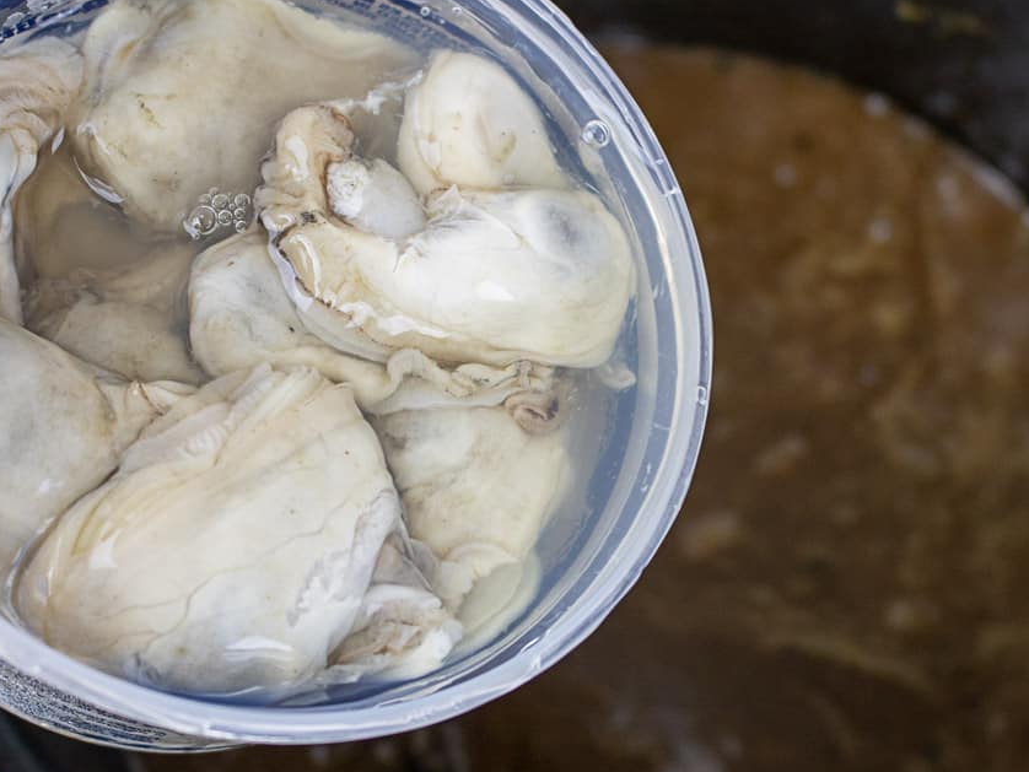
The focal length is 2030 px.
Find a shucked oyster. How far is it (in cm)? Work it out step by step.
Position in the image: (241, 548)
Edge pixels: (20, 578), (399, 525)
Apparent span = √((399 − 20)² + (578 − 525)²) = 383 px
Physical span ≈ 4.9 cm
Distance from the camera = focal length × physical span / apparent span = 2030 × 4.9 / 383 = 26.0 cm
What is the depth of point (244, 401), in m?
0.26
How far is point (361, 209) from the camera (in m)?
0.28
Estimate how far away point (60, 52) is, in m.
0.28
